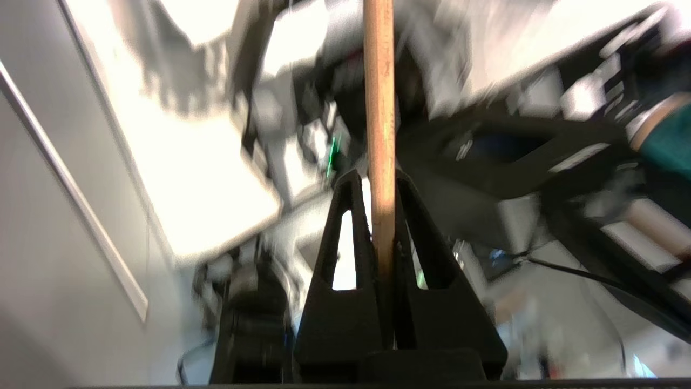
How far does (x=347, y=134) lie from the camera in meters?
0.856
